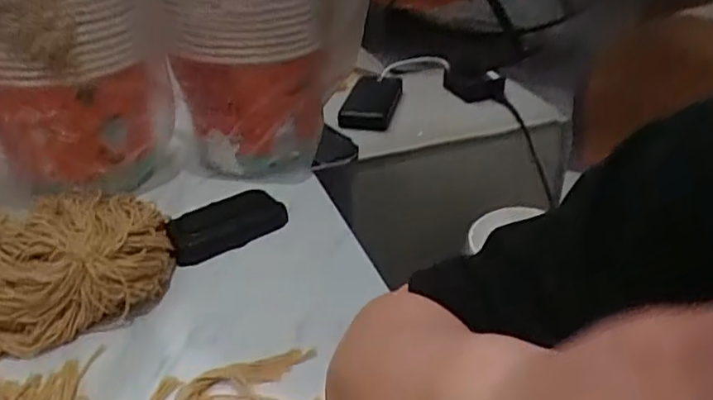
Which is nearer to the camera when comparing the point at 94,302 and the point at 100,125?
the point at 94,302

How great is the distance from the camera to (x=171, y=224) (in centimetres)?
53.6

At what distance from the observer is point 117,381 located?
42.6cm

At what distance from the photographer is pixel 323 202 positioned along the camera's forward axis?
596mm

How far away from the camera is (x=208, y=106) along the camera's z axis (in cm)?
59.4

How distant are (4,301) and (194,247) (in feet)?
0.48

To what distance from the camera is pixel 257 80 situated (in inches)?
21.71

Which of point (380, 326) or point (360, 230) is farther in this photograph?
point (360, 230)

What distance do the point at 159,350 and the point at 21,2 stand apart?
297mm

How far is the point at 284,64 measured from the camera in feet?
1.89

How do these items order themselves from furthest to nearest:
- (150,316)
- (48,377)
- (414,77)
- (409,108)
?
(414,77) > (409,108) > (150,316) > (48,377)

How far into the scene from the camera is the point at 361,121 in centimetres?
87.7

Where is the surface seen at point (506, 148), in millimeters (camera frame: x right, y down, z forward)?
(222, -76, 912)

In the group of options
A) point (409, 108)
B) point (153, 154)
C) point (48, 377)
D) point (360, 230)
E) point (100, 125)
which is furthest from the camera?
point (409, 108)

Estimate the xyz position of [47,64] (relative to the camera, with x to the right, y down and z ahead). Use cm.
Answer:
(-25.2, -11.0, 50.3)

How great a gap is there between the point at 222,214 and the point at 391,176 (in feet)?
1.12

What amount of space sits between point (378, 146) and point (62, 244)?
0.48 m

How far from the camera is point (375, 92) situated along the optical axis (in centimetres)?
92.5

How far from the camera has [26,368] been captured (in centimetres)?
42.8

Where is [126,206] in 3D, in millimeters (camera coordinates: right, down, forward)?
(-196, 5, 524)

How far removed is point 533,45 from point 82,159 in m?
1.99

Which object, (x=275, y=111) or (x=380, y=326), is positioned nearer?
(x=380, y=326)

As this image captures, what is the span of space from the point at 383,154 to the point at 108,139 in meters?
0.38
